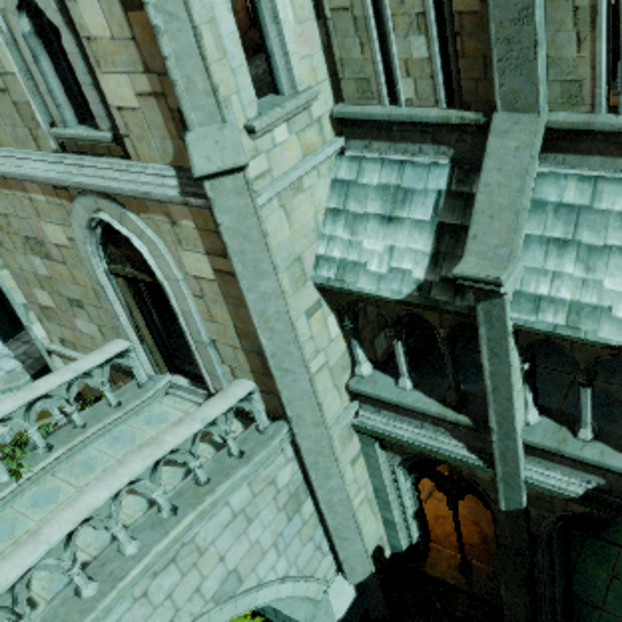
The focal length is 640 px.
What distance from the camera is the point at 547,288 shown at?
8095mm

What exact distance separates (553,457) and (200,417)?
5454mm

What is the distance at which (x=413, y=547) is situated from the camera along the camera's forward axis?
47.2ft

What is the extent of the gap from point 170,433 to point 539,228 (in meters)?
5.91

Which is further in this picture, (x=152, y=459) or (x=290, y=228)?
(x=290, y=228)

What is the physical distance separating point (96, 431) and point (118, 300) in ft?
7.62

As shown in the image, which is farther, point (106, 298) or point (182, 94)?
point (106, 298)

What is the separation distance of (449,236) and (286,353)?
3056 millimetres

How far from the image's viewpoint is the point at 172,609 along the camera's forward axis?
9.92m

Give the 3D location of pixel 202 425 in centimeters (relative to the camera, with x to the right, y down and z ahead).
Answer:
(-149, 163, 971)

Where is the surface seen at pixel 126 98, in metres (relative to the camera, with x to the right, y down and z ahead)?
(-2.41, -2.89, 8.92)

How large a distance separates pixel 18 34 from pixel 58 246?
391cm

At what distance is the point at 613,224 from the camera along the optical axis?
7624mm

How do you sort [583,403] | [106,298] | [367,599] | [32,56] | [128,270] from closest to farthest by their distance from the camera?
[583,403]
[32,56]
[128,270]
[106,298]
[367,599]

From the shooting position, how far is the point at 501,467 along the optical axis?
10325mm

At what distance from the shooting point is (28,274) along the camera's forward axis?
45.6 feet

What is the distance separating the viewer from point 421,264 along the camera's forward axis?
9.26m

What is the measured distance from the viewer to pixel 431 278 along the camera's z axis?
9.16 metres

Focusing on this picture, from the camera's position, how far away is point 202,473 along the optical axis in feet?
33.1

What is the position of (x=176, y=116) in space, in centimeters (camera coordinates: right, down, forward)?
(-168, -255, 851)

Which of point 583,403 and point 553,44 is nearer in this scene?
point 553,44

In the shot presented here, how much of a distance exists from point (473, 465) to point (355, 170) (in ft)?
17.6

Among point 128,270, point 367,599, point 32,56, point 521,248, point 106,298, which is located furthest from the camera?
point 367,599
